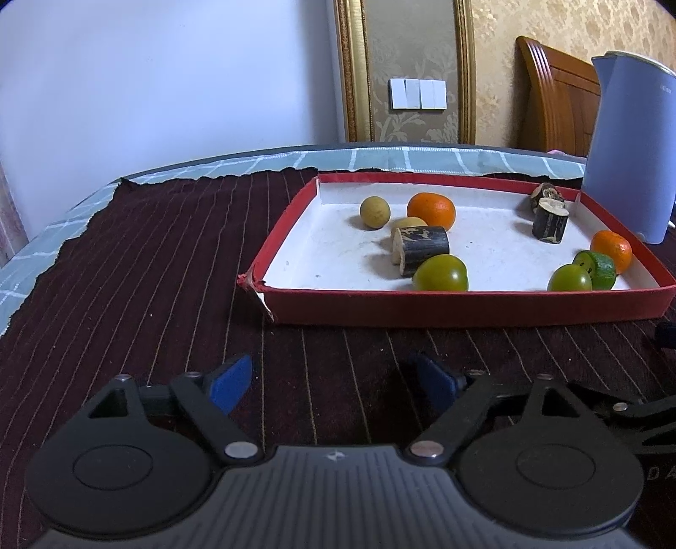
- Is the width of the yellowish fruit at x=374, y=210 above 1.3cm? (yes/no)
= Yes.
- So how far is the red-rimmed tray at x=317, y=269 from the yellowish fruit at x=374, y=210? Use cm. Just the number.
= 8.0
